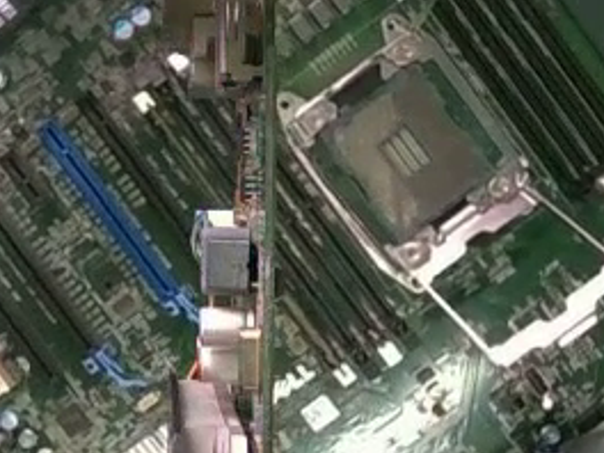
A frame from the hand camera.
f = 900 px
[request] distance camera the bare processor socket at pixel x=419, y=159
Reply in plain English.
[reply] The depth of the bare processor socket at pixel x=419, y=159 is 0.392 m.
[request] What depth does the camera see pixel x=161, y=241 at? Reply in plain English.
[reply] In camera coordinates, pixel x=161, y=241 has a depth of 0.379 m.
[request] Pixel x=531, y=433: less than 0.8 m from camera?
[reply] Yes
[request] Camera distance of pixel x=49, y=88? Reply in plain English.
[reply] Pixel x=49, y=88 lies at roughly 0.375 m from the camera.
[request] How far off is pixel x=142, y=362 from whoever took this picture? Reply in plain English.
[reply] The scene depth at pixel x=142, y=362 is 0.379 m.
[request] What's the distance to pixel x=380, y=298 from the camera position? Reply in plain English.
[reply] The camera's distance to pixel x=380, y=298 comes out to 0.390 m.
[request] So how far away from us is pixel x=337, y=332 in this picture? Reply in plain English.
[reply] Pixel x=337, y=332 is at a depth of 0.385 m.
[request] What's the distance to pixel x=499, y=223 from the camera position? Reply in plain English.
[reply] The z-distance from the camera to pixel x=499, y=223 is 0.386 m.
